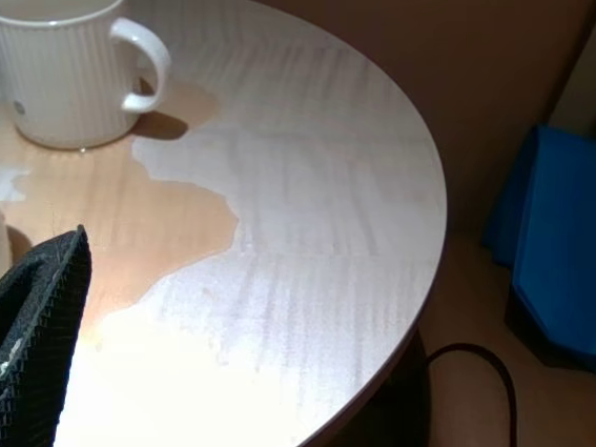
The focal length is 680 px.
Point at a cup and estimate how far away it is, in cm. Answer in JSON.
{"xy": [63, 36], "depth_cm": 40.7}
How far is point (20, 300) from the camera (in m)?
0.096
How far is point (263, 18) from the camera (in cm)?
61.5
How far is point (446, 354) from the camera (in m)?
0.695
